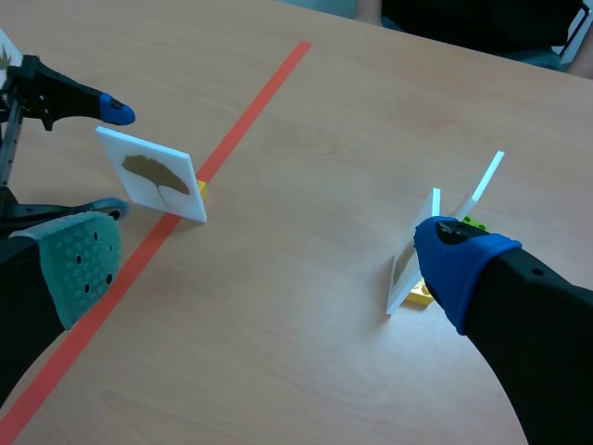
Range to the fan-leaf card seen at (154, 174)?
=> around 0.337 meters
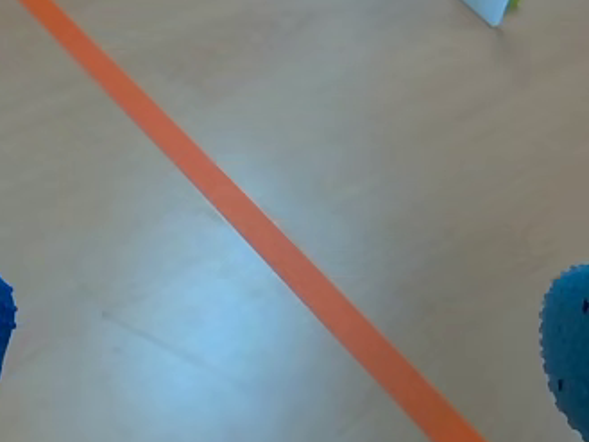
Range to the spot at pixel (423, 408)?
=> around 0.325 meters
